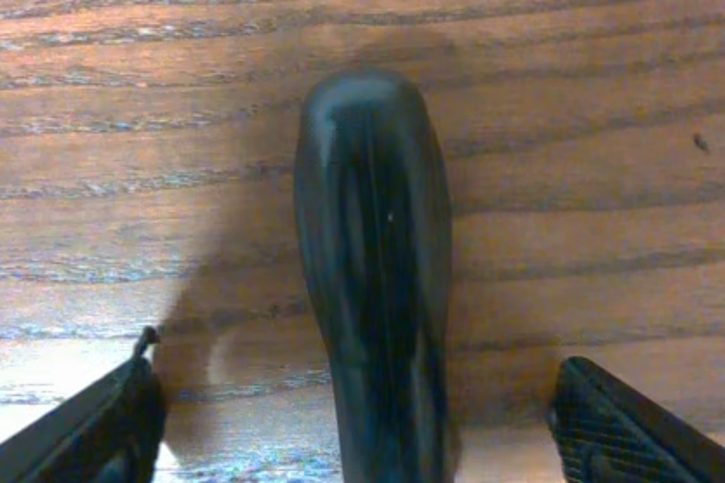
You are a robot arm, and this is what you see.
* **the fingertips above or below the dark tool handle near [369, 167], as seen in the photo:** below
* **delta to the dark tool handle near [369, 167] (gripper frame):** right 0.1 in, then up 1.6 in, then forward 0.1 in
